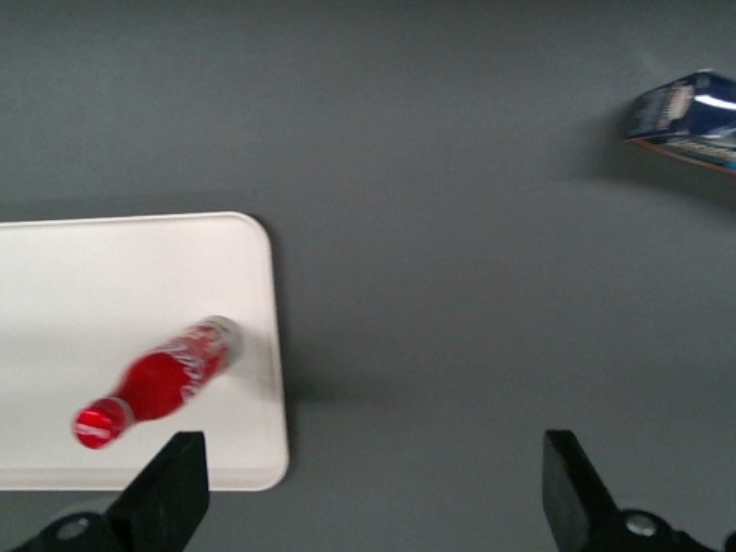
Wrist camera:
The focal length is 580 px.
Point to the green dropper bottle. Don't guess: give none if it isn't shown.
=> none
